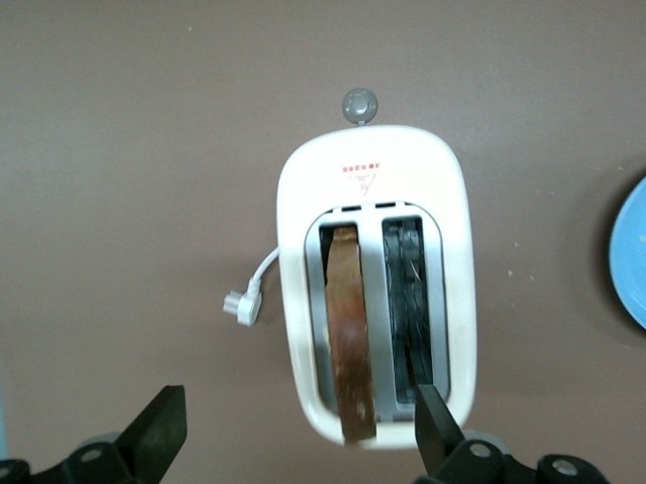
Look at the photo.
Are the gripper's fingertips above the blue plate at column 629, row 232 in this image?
No.
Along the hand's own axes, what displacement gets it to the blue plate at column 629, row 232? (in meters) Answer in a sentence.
Head 0.299m to the right, 0.057m up and 0.212m forward.
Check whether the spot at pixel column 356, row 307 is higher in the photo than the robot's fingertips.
Yes.
